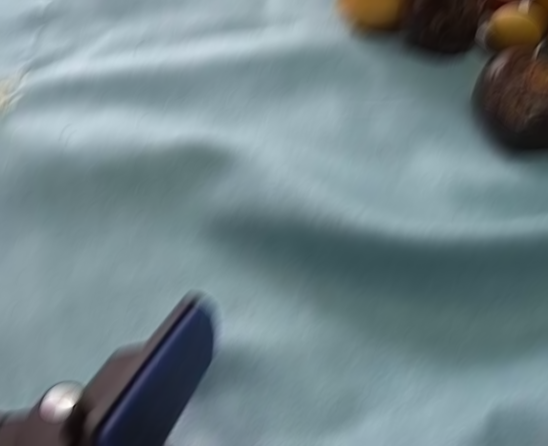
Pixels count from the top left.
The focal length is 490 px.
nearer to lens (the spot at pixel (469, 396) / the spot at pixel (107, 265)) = the spot at pixel (469, 396)
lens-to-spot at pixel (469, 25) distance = 194 millimetres
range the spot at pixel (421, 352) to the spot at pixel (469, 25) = 147 millimetres
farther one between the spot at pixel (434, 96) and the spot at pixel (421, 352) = the spot at pixel (434, 96)
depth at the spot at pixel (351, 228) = 146 millimetres
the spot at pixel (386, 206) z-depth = 156 millimetres
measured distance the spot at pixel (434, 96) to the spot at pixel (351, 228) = 82 millimetres
